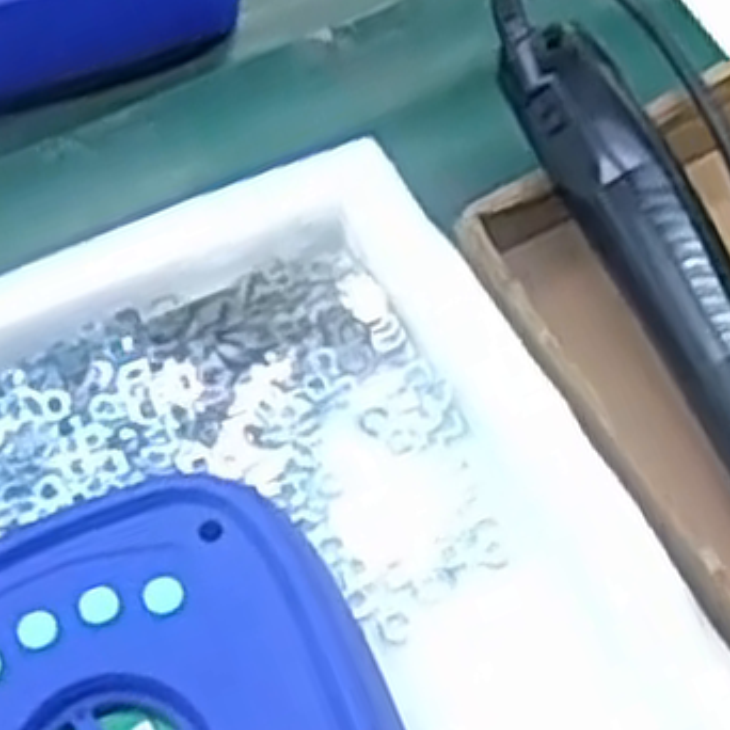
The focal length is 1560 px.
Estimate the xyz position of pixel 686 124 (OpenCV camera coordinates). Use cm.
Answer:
(11.1, -8.3, 55.7)

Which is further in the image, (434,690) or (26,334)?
(26,334)

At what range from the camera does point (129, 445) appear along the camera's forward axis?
1.629 feet

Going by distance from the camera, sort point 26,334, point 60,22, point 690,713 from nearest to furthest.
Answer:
point 690,713 < point 26,334 < point 60,22

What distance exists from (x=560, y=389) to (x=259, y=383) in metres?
0.097

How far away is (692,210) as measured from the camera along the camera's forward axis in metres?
0.524

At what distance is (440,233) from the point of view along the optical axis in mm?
521

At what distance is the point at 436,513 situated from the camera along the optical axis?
48.9 centimetres

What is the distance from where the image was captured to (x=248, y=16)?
643mm

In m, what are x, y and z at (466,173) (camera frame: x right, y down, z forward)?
(0.035, -0.066, 0.550)

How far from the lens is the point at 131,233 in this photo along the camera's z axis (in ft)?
1.783

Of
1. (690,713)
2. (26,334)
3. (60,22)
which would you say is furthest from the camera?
(60,22)

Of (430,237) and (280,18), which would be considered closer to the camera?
(430,237)

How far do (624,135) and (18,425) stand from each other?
0.726 ft

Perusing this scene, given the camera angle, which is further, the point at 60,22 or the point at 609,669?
the point at 60,22

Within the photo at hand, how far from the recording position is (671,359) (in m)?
0.515

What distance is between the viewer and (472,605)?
0.473 meters

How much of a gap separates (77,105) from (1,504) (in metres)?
0.194

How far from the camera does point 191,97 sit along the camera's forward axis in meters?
0.611

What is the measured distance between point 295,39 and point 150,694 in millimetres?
297

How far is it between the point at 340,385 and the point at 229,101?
15.0cm

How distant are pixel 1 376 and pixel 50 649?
4.59 inches

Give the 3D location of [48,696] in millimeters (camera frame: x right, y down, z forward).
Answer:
(-87, 91, 419)
